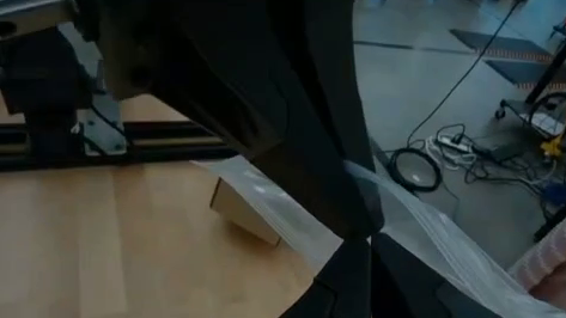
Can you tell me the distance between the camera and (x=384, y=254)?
0.083 metres

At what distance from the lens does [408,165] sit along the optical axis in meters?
2.004

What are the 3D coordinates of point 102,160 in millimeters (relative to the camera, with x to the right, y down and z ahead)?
(-249, 4, 570)

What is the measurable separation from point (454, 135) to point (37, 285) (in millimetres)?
2344

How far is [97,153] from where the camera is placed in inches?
22.24

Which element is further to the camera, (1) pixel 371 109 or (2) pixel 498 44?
(2) pixel 498 44

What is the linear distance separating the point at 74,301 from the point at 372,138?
1.890 m

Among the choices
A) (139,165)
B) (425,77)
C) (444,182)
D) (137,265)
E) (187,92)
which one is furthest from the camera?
(425,77)

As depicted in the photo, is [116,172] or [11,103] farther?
[116,172]

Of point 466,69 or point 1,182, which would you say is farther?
point 466,69

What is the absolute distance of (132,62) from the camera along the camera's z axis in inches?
3.53

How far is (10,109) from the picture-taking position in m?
0.479

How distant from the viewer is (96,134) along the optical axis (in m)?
0.573

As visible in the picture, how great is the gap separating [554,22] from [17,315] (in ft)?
18.681

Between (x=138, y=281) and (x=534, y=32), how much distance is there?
17.545 ft

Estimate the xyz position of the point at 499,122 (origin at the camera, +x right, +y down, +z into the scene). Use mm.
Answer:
(1556, -265, 2646)

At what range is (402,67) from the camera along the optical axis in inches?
117.75

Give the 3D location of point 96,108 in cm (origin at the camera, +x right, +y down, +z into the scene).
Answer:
(-26.2, -7.1, 58.7)

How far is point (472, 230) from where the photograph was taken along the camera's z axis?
173.6 cm

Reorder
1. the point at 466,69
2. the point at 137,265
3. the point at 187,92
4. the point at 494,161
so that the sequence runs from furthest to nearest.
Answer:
the point at 466,69 → the point at 494,161 → the point at 137,265 → the point at 187,92

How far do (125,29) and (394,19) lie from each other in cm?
412.9

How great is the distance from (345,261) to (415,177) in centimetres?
197.6

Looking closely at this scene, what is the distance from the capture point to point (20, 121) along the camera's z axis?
585 mm
